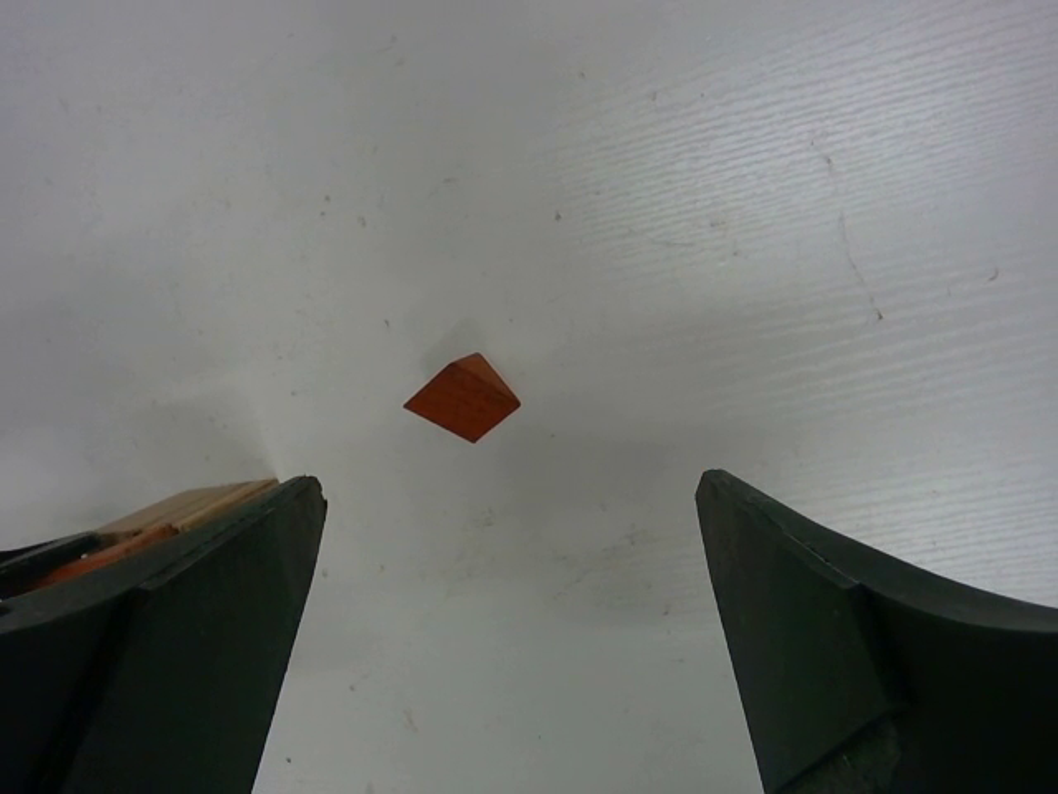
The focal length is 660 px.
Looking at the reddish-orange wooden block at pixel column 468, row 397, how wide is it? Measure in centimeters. about 3.2 centimeters
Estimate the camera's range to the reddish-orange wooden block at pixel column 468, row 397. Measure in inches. about 10.4 inches
